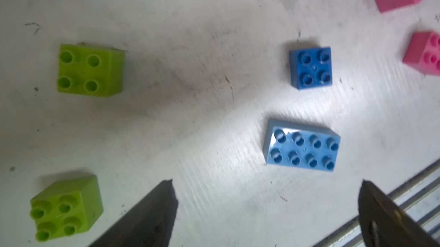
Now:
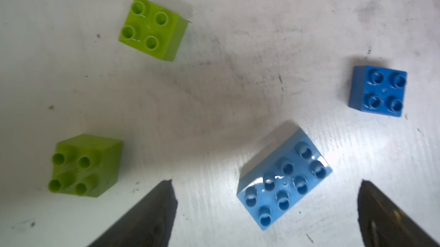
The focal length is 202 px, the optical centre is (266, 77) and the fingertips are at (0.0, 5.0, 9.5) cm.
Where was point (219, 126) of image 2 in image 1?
[183, 136]
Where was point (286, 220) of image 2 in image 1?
[262, 192]
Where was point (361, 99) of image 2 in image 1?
[297, 79]
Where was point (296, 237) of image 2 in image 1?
[273, 201]
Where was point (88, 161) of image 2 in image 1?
[67, 205]
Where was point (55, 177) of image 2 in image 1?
[39, 229]
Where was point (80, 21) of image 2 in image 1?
[11, 80]
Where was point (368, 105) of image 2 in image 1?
[303, 83]
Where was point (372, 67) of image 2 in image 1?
[300, 51]
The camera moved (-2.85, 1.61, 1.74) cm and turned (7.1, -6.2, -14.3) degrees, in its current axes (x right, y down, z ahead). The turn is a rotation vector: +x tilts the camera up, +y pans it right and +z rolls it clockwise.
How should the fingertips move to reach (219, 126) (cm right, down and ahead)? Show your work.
Same point in image 1: (183, 136)
Lens distortion: small
With the camera's turn undone = (183, 136) rotated by (-7.1, 6.2, 14.3) degrees = (190, 141)
Parallax in x = 190 - 219 = -29 px
Pixels from centre = 190 - 266 = -76 px
Depth = (focal length * move right - pixels from centre * move ahead) / parallax = (202 * (-2.85) - (-76) * 1.74) / (-29) = (-575.7 - (-132.24)) / (-29) = -443.46 / (-29) = 15.3 cm
Right of the camera ~ -3.5 cm
Down from the camera ~ 3.5 cm
From the fingertips = (right, down, depth) - fingertips = (-3.5, 3.5, 15.3) - (0.0, 5.0, 9.5) = (-3.5, -1.5, 5.8) cm
If I closed now, would that point be between the fingertips? no
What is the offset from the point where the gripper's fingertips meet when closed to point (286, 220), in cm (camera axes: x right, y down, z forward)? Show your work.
Same point in image 1: (262, 192)
Lens distortion: small
With the camera's turn undone = (262, 192) rotated by (-7.1, 6.2, 14.3) degrees = (250, 225)
Parallax in x = 250 - 286 = -36 px
Pixels from centre = 250 - 266 = -16 px
Depth = (focal length * move right - pixels from centre * move ahead) / parallax = (202 * (-2.85) - (-16) * 1.74) / (-36) = (-575.7 - (-27.84)) / (-36) = -547.86 / (-36) = 15.2 cm
Right of the camera ~ 1.5 cm
Down from the camera ~ 10.2 cm
From the fingertips = (right, down, depth) - fingertips = (1.5, 10.2, 15.2) - (0.0, 5.0, 9.5) = (1.5, 5.2, 5.7) cm
If I closed now, would that point be between the fingertips? no
